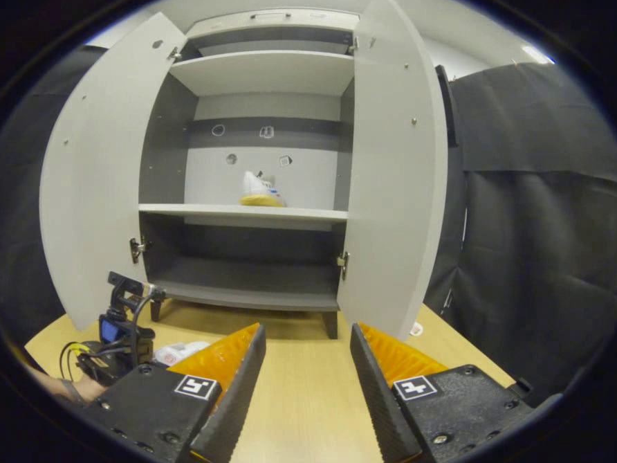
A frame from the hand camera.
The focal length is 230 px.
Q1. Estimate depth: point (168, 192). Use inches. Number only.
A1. 20.9

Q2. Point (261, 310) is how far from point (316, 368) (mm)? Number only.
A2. 265

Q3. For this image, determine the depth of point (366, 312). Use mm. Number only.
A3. 287

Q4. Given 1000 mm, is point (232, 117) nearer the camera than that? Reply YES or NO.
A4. YES

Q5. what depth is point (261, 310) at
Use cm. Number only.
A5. 56.7

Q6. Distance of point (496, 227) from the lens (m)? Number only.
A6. 0.734

